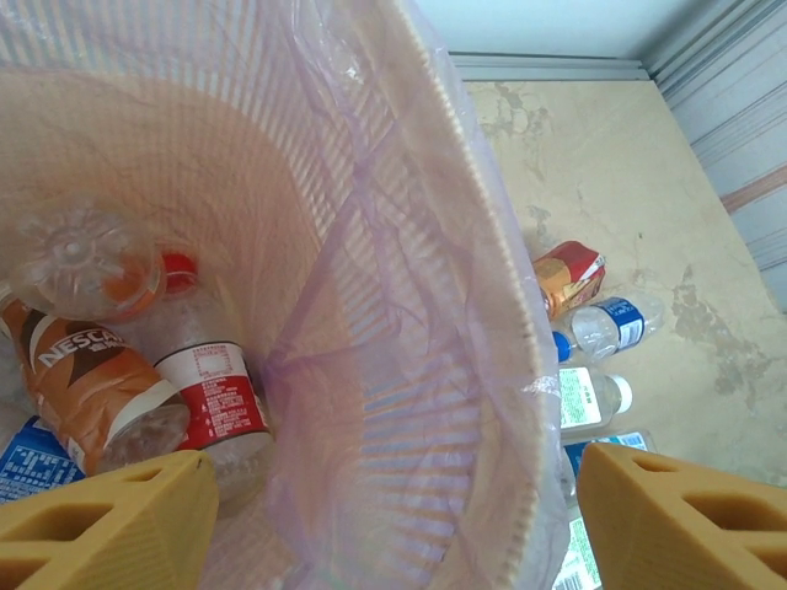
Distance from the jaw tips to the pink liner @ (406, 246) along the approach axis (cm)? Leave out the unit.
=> 8.0
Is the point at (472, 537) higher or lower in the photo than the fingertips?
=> lower
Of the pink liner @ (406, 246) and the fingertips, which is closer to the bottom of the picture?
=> the fingertips
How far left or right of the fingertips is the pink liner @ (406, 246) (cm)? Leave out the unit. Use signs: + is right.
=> +0.4
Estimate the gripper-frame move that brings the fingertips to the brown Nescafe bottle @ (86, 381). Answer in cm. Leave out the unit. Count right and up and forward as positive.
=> -16.2, -8.2, +13.5
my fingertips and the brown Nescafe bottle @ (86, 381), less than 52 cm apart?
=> yes
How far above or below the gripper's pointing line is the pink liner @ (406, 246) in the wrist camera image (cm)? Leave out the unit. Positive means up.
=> +1.6
